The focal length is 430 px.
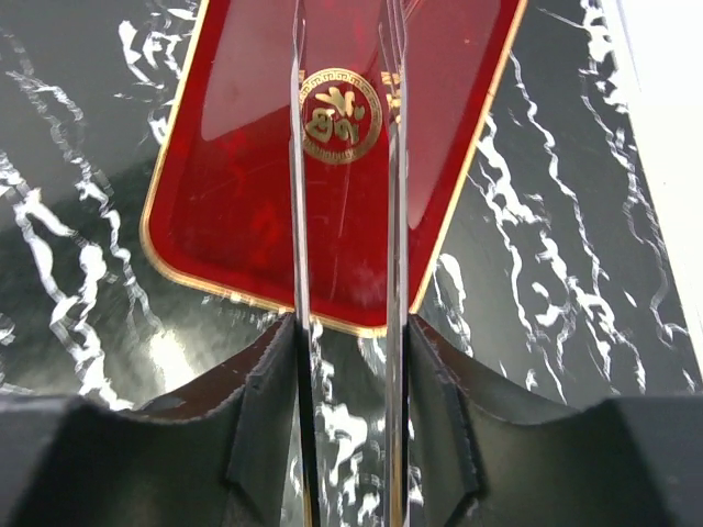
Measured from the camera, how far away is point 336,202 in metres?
0.267

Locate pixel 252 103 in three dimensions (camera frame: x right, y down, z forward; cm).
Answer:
(-6.1, -9.7, 25.2)

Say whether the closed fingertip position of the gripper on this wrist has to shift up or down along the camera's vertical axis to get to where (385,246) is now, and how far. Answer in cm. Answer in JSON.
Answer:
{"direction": "up", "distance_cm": 3.3}

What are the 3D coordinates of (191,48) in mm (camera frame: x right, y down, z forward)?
(-87, -117, 227)

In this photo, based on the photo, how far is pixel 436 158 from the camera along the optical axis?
0.269 m

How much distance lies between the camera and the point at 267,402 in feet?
0.292

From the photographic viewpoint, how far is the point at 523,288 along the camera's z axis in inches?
11.52

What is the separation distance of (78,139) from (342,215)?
0.160 m

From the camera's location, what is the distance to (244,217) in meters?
0.263

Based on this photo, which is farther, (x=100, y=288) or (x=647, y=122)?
(x=647, y=122)

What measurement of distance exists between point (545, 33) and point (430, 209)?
0.132 metres

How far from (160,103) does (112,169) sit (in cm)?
4.8

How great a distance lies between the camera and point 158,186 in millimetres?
239

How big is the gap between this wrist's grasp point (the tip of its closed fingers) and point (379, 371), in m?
0.151

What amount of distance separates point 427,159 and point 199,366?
196 millimetres

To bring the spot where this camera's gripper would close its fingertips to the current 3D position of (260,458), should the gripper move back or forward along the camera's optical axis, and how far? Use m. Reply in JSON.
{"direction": "back", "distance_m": 0.066}

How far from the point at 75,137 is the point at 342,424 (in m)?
0.243

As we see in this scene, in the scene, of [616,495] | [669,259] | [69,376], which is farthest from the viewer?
[669,259]

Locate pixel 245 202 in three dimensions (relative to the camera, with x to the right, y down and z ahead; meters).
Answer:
(-0.067, -0.040, 0.261)

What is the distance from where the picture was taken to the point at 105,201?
254 mm

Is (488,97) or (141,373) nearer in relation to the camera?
(488,97)

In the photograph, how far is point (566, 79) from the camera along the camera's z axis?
0.897 ft

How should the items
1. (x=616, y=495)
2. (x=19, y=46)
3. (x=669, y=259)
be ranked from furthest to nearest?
(x=669, y=259), (x=19, y=46), (x=616, y=495)

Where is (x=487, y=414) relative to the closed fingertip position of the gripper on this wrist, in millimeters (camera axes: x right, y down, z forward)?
(21, 2, -87)

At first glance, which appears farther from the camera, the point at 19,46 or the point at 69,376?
the point at 69,376

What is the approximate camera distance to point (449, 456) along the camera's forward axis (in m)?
0.073
